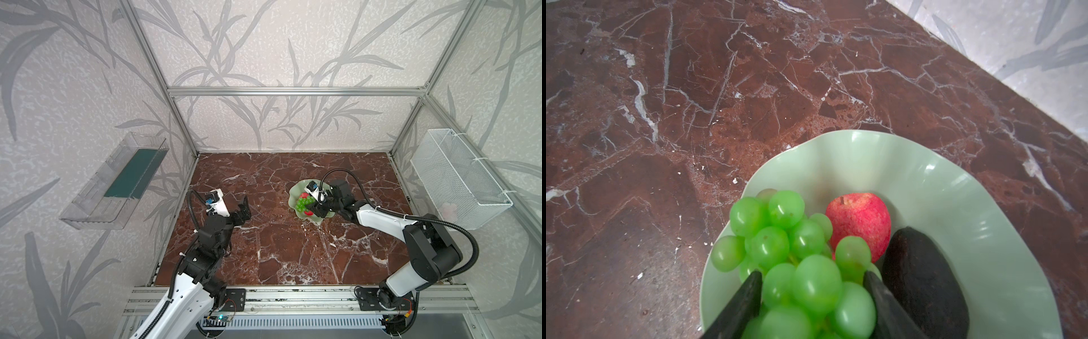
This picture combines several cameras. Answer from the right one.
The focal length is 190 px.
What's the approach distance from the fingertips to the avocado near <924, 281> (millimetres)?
25 millimetres
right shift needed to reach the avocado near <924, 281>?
yep
